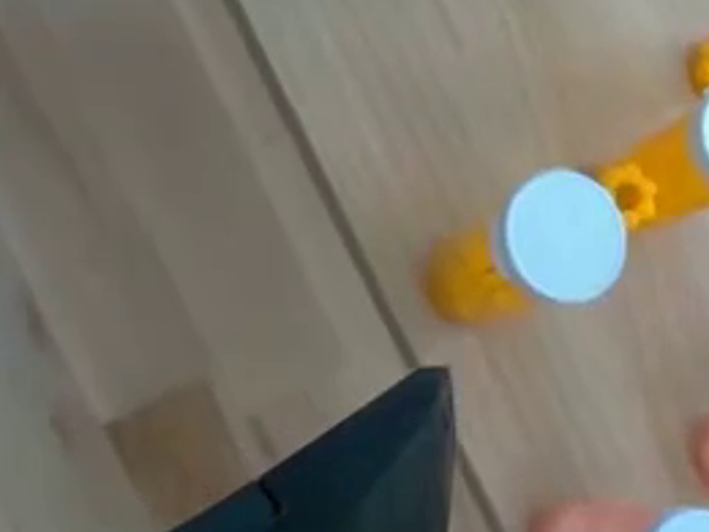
Between point 497,405 and the orange bottles at 563,235, the one that lies farther from the camera is point 497,405.
In terms of distance to the camera, between point 454,285 and point 538,208 the larger belongs to point 454,285.
Going straight from point 524,42 to the orange bottles at 563,235 covers 4in.
Seen from the camera, point 342,34 lies at a depth of 9in.
